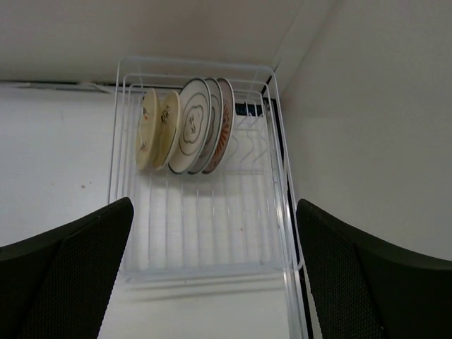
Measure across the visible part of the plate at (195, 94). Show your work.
Real size ≈ 17.1 cm
Edge pixels: (184, 171), (199, 79)
Size in pixels = √((199 − 184)² + (171 − 79)²) = 93 px
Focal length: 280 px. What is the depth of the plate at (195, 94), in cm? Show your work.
Depth = focal length × real size ÷ size in pixels = 280 × 17.1 ÷ 93 = 51.5 cm
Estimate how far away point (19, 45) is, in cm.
50.8
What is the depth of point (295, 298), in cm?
53.5
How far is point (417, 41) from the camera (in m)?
0.31
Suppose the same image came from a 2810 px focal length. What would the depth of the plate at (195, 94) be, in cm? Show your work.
Depth = focal length × real size ÷ size in pixels = 2810 × 17.1 ÷ 93 = 516.7 cm
